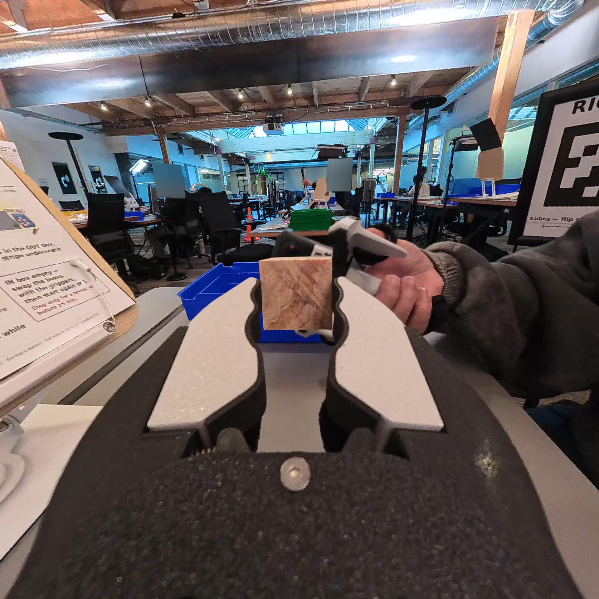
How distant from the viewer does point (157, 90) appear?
373.3 centimetres

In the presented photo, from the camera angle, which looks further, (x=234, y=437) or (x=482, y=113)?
(x=482, y=113)

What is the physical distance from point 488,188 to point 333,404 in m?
3.057

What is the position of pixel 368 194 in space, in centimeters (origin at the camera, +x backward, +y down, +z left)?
(-370.5, -154.3, -101.9)

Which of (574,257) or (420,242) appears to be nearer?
(574,257)

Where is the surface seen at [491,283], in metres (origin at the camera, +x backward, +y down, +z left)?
(-0.295, -0.019, -0.225)

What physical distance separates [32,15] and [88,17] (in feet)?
2.375

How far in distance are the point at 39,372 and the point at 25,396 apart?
0.070 ft

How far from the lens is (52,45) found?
121.22 inches

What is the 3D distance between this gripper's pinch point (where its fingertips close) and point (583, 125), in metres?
0.722

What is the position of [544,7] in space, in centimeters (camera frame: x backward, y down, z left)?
(-262.8, -304.9, -255.9)

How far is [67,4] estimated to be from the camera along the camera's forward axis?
3.142 metres

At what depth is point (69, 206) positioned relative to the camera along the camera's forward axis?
4519 mm

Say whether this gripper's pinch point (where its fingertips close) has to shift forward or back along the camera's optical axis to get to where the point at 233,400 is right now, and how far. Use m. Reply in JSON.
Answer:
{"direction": "back", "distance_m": 0.077}

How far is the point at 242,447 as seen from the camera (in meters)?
0.056

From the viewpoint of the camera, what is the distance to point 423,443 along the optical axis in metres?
0.058

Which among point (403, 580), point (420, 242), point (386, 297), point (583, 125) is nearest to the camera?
point (403, 580)

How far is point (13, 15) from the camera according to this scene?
308.1 centimetres

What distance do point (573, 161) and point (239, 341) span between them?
773mm

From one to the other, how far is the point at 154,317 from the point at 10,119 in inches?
298.17

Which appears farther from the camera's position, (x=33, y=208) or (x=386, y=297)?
(x=33, y=208)

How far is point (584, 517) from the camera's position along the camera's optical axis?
7.94 inches

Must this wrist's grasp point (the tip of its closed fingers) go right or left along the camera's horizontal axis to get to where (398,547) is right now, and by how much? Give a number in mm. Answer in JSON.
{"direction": "right", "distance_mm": 17}

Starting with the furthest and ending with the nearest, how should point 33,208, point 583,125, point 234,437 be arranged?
point 583,125 > point 33,208 > point 234,437

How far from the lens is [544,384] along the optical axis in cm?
32.9

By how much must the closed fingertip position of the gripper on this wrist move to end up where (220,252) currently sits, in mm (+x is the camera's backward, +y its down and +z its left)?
(-2165, -425, 722)

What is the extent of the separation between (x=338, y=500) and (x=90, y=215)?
3051 mm
